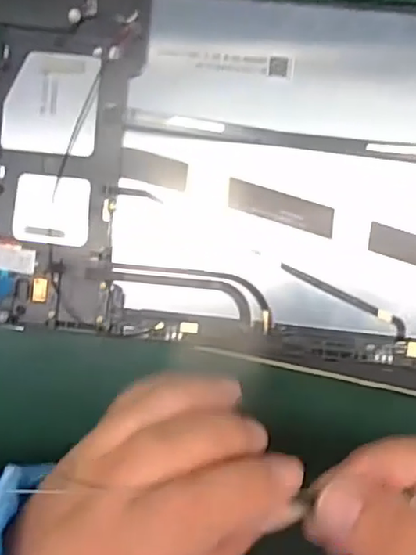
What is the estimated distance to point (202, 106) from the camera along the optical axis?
0.835 ft

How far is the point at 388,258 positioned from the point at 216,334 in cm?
8.0

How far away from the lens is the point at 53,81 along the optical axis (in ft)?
0.867

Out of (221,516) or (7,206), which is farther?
(7,206)

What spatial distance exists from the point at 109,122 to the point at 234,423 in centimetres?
14.2

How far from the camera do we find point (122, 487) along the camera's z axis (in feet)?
0.590

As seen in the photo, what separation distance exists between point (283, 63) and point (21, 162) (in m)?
0.120

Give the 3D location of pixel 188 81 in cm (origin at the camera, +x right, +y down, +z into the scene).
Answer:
(-0.8, -8.3, 25.8)

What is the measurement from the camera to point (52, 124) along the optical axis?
26.4cm

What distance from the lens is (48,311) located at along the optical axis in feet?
0.864

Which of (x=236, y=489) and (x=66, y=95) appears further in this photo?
(x=66, y=95)

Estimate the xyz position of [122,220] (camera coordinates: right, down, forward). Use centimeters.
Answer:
(-3.7, -2.5, 26.2)

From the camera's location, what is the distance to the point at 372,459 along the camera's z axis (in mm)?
188

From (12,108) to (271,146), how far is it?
114 mm

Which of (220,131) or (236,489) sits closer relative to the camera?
(236,489)

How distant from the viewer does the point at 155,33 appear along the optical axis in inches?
10.21

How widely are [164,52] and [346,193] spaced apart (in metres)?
0.098

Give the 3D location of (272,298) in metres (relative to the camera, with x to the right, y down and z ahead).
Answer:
(0.028, 0.009, 0.252)

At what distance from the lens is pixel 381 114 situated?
248mm

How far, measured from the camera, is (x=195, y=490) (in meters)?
0.173

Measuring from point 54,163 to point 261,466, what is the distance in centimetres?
15.9
